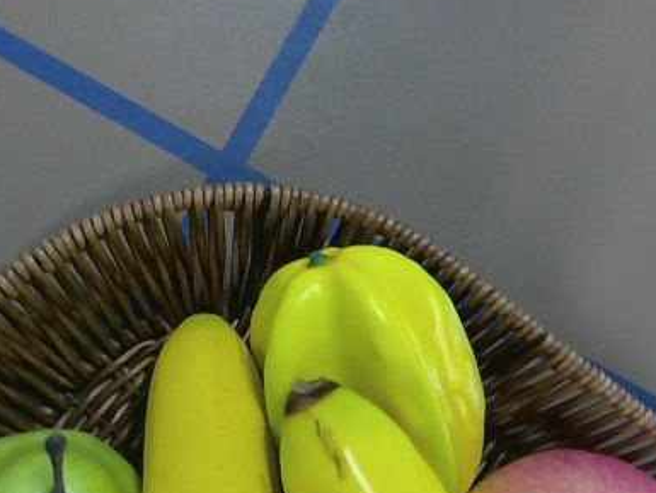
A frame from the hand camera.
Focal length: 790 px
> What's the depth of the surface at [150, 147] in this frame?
Somewhere near 28.3 centimeters.
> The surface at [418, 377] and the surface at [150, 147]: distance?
The distance is about 13.2 centimeters.
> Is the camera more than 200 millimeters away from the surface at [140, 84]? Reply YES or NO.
YES.
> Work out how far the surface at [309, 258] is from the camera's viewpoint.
24.0 centimeters or so.
